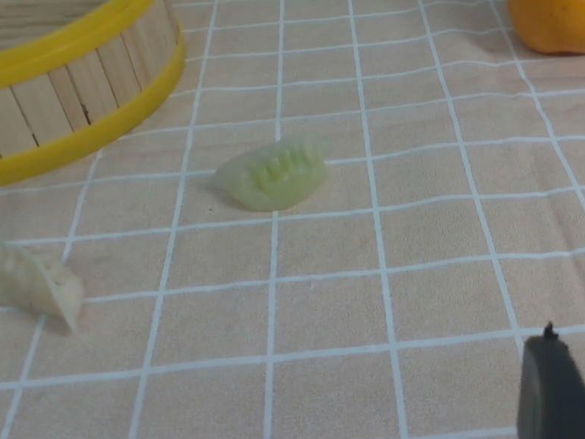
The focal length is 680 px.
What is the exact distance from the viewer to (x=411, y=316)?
27.5cm

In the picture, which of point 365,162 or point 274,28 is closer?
point 365,162

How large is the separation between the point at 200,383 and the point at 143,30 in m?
0.212

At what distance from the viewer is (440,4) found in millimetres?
470

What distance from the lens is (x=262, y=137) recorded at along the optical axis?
1.249 ft

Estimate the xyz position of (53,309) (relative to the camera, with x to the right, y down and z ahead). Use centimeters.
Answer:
(-9.8, 3.7, 29.2)

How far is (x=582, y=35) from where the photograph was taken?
0.382 metres

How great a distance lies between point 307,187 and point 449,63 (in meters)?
0.144

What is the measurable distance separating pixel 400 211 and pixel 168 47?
0.186 m

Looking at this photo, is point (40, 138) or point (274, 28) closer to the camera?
point (40, 138)

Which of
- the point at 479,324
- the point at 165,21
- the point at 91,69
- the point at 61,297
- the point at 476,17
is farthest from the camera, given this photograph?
the point at 476,17

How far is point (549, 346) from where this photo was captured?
3.98 inches

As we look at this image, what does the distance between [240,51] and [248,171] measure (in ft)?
0.507

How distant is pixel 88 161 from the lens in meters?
0.383

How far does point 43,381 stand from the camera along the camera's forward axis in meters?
0.278

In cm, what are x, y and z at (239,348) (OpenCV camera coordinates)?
(-2.1, 5.2, 27.6)

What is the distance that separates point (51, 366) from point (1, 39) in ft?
0.814

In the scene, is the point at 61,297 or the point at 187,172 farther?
the point at 187,172

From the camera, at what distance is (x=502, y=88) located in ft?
1.262

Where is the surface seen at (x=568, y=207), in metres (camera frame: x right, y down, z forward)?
(0.129, -0.006, 0.309)

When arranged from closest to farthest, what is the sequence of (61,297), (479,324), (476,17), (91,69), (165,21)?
(479,324), (61,297), (91,69), (165,21), (476,17)

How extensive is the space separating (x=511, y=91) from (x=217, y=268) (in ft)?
0.656

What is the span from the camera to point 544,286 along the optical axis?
0.908 ft
